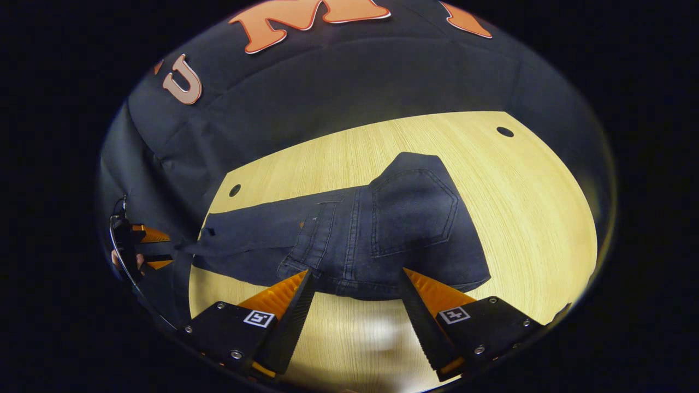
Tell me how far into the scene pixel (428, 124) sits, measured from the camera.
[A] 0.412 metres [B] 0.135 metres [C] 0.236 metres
A
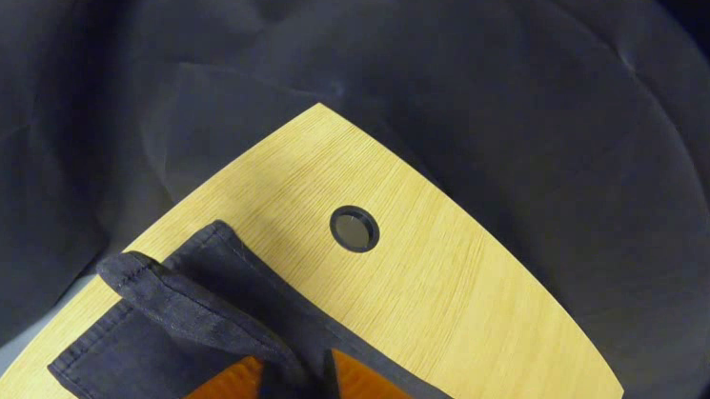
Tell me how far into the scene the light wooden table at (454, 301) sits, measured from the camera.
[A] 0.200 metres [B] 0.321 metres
B
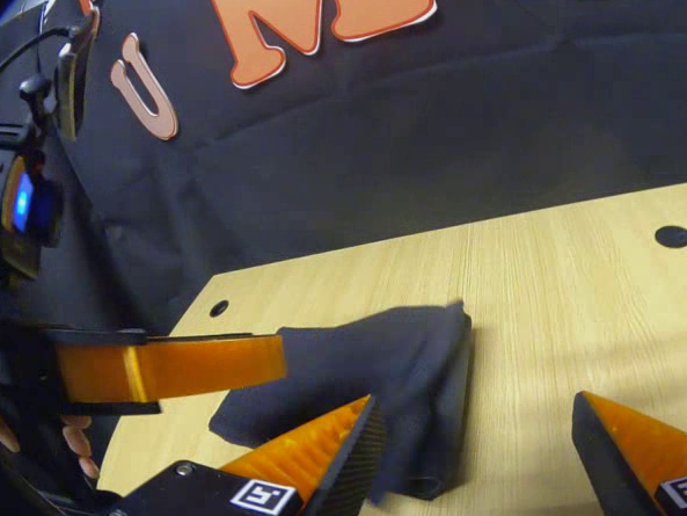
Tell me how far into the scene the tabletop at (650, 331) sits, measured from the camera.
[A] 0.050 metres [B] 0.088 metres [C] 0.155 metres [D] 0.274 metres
D
